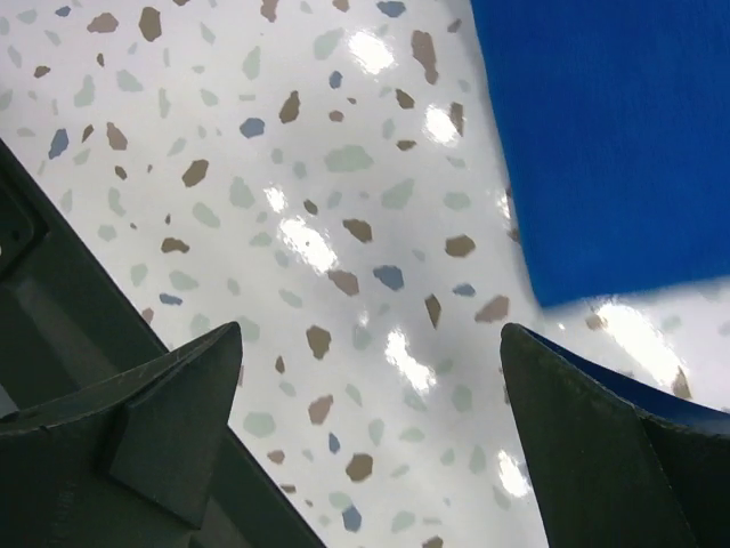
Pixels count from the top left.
Operator: How far does the blue towel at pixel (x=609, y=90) sit to either side of the jaws?
(A) 119 millimeters to the right (B) 119 millimeters to the left
Robot: A
